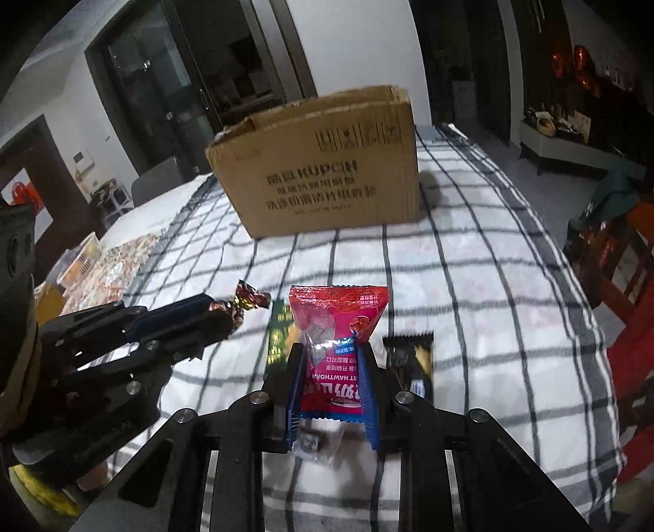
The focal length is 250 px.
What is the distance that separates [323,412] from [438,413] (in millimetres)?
58

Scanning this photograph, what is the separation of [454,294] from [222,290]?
266 millimetres

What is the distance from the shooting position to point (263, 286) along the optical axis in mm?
286

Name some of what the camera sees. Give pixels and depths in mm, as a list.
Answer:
- candy (245,303): 146 mm
- red snack packet (337,319): 126 mm

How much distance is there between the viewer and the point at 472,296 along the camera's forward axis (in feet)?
0.68

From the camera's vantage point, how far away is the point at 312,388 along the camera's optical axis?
0.11m

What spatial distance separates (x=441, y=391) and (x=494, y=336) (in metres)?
0.07

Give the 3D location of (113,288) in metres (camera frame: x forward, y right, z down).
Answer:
(0.421, -0.500, 0.015)

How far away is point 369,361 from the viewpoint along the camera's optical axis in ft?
0.33

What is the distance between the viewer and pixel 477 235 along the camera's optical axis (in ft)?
0.83

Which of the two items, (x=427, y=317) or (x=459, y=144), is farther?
(x=459, y=144)

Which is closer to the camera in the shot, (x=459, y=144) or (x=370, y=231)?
(x=370, y=231)

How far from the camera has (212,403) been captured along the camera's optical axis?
20.1cm

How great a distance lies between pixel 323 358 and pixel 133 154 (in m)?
2.30

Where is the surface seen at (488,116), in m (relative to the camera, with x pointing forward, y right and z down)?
(2.112, 1.905, -1.996)

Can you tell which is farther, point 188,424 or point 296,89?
point 296,89

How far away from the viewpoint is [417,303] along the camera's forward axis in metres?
0.22

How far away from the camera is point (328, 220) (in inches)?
12.04
